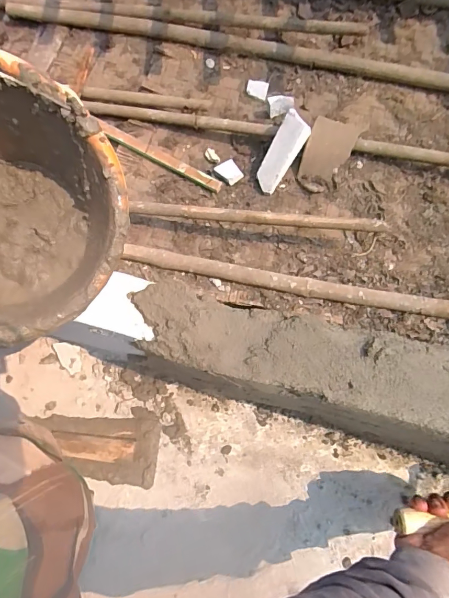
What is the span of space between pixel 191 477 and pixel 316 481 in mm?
194

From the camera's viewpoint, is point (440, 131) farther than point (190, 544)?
Yes

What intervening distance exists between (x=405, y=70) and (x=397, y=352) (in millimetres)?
1442

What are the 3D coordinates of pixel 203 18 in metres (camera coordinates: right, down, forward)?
(-0.082, -1.106, 1.578)

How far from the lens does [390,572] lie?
41.3cm

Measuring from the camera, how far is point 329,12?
1.649 metres

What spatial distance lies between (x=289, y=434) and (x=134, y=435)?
0.250 meters

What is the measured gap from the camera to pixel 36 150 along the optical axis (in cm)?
45.2

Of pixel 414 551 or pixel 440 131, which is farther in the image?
pixel 440 131

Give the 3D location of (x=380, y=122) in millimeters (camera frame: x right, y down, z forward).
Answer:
(551, -623, 1414)

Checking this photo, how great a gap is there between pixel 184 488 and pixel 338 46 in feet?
5.447

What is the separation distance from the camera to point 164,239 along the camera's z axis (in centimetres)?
132.9

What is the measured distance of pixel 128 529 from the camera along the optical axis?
0.617m

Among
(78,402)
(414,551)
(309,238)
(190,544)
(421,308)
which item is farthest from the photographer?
(309,238)

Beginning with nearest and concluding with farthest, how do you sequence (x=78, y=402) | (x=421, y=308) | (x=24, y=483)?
(x=24, y=483) < (x=78, y=402) < (x=421, y=308)

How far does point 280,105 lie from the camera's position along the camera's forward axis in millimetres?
1426

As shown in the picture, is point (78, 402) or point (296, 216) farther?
point (296, 216)

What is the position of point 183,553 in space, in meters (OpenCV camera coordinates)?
(-0.061, 0.381, 0.605)

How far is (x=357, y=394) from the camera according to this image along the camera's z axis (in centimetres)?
42.5

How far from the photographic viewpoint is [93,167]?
0.385 meters

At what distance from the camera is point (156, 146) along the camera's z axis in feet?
4.690

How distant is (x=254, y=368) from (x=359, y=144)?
1132 millimetres

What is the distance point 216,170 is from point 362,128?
1.728 ft
